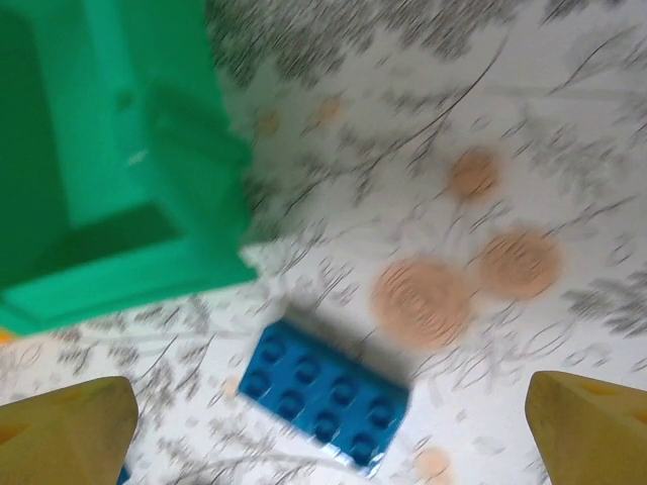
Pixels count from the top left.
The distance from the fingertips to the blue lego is 2.7 in.
